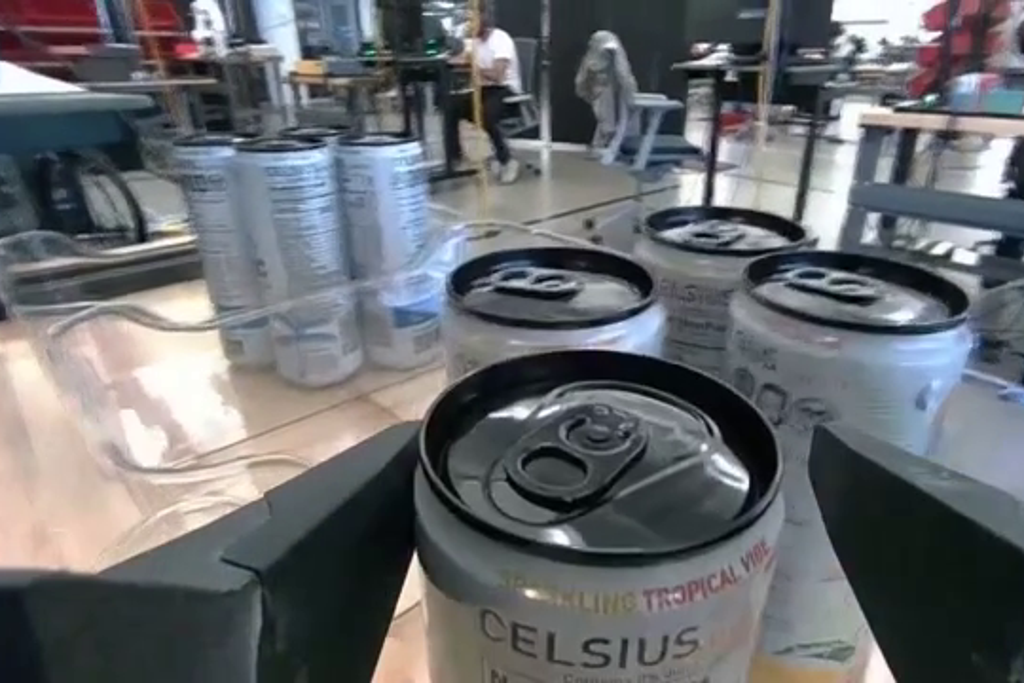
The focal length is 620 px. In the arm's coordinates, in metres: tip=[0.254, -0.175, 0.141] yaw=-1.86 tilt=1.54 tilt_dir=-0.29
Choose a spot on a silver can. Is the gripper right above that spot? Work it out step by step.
Silver can: pixel (596, 513)
Going straight down, the gripper lands at: (622, 450)
Offset right in the image ~ -0.006 m
Offset up in the image ~ -0.026 m
Image right, in the arm's axes = (cos(yaw), sin(yaw)) = (cos(-1.86), sin(-1.86)) = (-0.285, -0.958)
Image up, in the arm's axes = (-sin(yaw), cos(yaw)) = (0.958, -0.285)
Move = offset right * image right + offset up * image up = -0.006 * (-0.285, -0.958) + (-0.026) * (0.958, -0.285) = (-0.023, 0.013) m
Target = tip + move = (0.254, -0.175) + (-0.023, 0.013) = (0.231, -0.162) m
Distance to move = sqrt((-0.023)**2 + 0.013**2) = 0.026 m
Lined up (within 0.02 m)? 0.026 >= 0.02, so no
